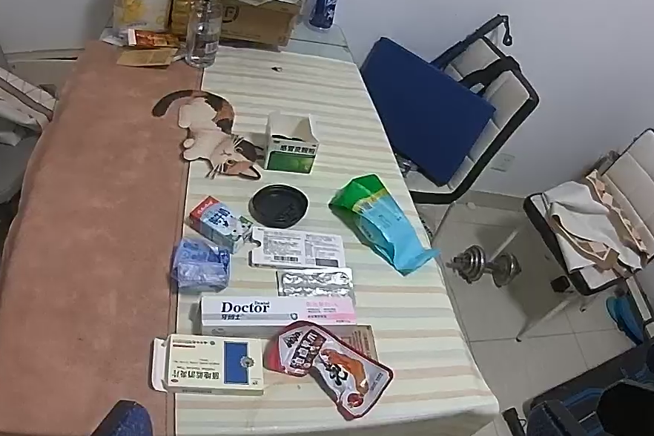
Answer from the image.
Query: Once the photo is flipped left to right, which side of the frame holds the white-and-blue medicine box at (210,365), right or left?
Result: right
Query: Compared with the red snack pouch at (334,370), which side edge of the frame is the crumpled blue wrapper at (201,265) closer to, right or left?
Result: left
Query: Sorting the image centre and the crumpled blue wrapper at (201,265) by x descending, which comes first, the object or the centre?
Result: the centre
